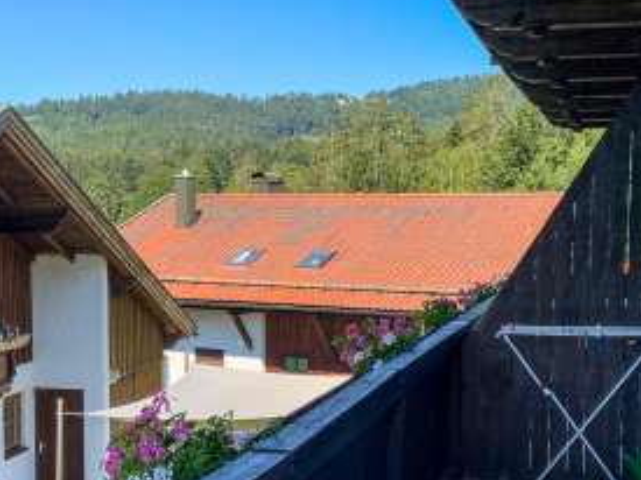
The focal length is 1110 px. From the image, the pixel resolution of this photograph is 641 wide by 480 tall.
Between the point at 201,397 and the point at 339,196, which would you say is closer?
the point at 201,397

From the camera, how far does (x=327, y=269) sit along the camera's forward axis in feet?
72.6

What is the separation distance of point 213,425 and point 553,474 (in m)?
3.30

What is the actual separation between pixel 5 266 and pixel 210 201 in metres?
10.8

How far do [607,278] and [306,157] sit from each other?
61.9m

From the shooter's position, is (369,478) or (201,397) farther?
(201,397)

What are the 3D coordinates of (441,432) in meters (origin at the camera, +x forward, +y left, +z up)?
(5.74, -0.63, -1.00)

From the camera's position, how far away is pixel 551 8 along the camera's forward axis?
168 inches

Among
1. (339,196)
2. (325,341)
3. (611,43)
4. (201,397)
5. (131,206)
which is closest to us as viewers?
(611,43)

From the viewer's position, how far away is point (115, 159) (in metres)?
74.1

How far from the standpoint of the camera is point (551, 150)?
129 feet

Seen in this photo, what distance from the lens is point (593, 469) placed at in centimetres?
594

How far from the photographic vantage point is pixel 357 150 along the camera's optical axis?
60156 millimetres

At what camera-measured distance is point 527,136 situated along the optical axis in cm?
4247

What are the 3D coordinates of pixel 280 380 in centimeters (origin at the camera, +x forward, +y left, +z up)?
(1365, 49, -175)

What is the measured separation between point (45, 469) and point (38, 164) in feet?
17.9

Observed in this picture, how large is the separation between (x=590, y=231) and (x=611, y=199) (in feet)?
0.67

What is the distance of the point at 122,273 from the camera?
681 inches

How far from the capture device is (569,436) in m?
5.91

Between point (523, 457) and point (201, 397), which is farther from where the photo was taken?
point (201, 397)

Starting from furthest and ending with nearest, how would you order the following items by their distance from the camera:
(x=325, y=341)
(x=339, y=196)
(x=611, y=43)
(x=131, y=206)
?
(x=131, y=206) > (x=339, y=196) > (x=325, y=341) > (x=611, y=43)

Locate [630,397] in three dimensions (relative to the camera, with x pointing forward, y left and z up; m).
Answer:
(5.86, -1.65, -0.84)

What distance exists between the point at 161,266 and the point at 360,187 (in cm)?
3640
